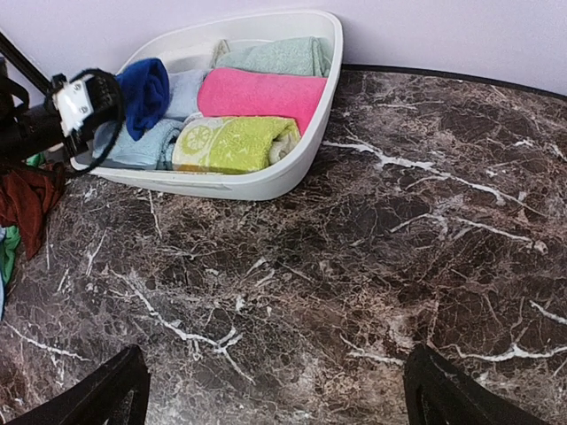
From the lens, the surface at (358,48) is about 14.7 inches away.
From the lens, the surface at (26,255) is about 16.6 inches away.
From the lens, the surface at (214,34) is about 15.6 inches away.
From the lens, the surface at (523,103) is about 11.0 inches away.
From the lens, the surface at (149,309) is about 12.1 inches away.
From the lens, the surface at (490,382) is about 7.3 inches away.
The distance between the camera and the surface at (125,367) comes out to 3.1 inches.
